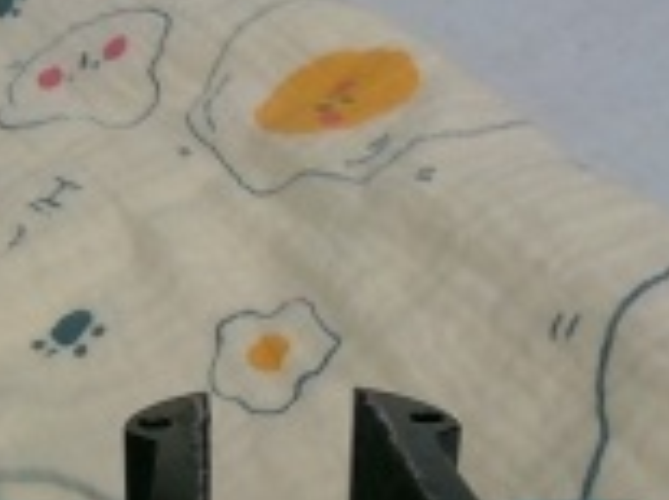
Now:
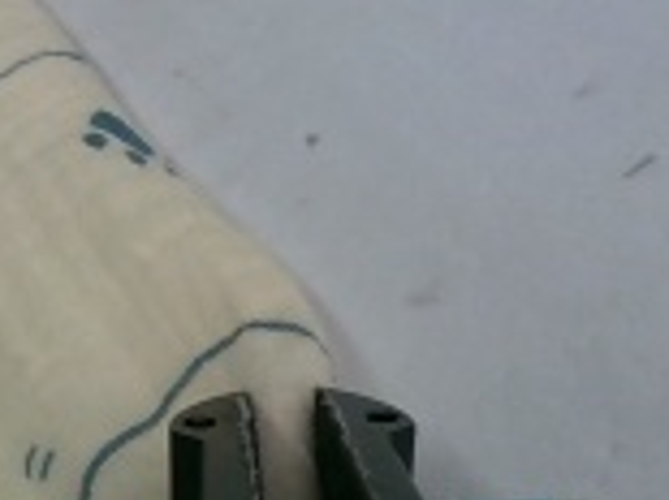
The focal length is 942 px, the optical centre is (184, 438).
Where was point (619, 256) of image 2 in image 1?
out of view
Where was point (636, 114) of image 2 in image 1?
out of view
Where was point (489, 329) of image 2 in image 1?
out of view
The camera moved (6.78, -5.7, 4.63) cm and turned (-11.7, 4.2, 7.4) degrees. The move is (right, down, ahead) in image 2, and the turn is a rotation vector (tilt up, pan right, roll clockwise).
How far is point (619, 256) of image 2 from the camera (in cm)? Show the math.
In image 1: out of view, so can't triangulate
Estimated depth ≈ 11.7 cm
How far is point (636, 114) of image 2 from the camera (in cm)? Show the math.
In image 1: out of view, so can't triangulate
Estimated depth ≈ 12.4 cm
